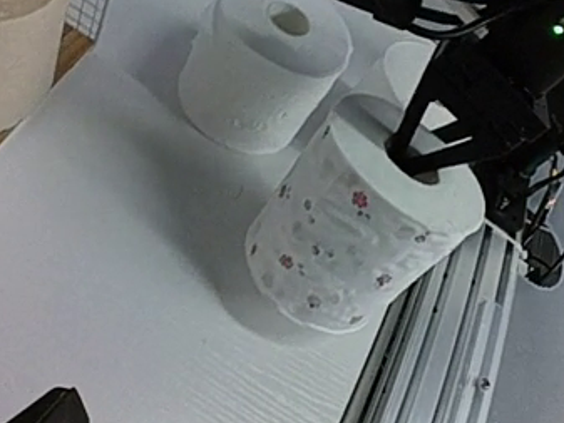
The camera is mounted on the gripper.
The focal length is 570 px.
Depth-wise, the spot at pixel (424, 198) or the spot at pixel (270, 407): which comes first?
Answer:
The spot at pixel (424, 198) is closer.
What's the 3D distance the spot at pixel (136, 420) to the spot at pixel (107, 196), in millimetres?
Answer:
Close to 154 mm.
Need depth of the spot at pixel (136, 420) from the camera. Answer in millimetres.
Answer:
324 mm, roughly.
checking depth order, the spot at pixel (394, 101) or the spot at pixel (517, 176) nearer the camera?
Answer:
Closer: the spot at pixel (394, 101)
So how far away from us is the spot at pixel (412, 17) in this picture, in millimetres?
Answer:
It's roughly 295 mm from the lens.
